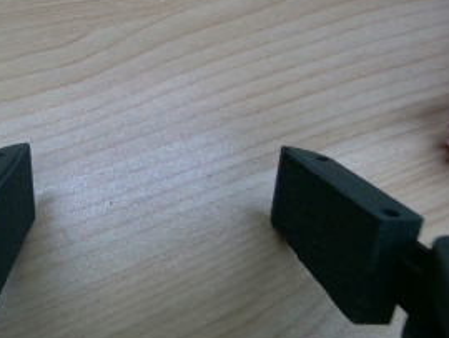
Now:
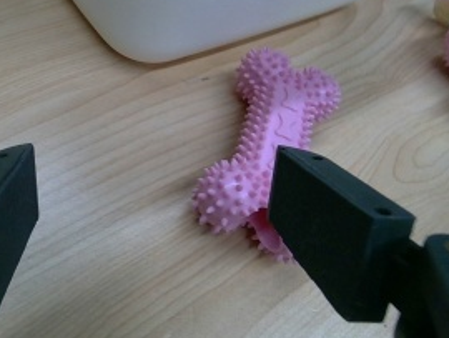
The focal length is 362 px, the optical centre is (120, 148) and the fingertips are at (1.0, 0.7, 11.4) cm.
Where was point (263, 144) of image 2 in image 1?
out of view
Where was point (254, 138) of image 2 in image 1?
out of view
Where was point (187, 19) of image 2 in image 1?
out of view
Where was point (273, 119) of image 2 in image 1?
out of view
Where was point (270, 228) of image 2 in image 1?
out of view
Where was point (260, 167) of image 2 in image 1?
out of view
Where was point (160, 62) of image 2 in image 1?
out of view
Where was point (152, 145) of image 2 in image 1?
[367, 60]
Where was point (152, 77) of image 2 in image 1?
out of view
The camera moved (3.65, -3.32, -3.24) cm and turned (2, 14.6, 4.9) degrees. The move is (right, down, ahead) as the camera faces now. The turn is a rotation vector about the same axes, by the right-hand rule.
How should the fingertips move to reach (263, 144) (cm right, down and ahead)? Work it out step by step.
Match in image 1: out of view, so can't triangulate
Depth ≈ 16.5 cm
Right of the camera = (x - centre x) · depth / focal length = (263 - 120) · 16.5 / 362 = 6.5 cm
Down from the camera = (y - centre y) · depth / focal length = (144 - 148) · 16.5 / 362 = -0.2 cm
Offset = (right, down, depth) - fingertips = (6.5, -0.2, 16.5) - (1.0, 0.7, 11.4) = (5.5, -0.9, 5.1) cm
Between the fingers? no
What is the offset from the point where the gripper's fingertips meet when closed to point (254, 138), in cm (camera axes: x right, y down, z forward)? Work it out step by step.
Match in image 1: out of view, so can't triangulate
Depth ≈ 17.0 cm
Right of the camera = (x - centre x) · depth / focal length = (254 - 120) · 17.0 / 362 = 6.3 cm
Down from the camera = (y - centre y) · depth / focal length = (138 - 148) · 17.0 / 362 = -0.5 cm
Offset = (right, down, depth) - fingertips = (6.3, -0.5, 17.0) - (1.0, 0.7, 11.4) = (5.3, -1.2, 5.6) cm
Between the fingers? no
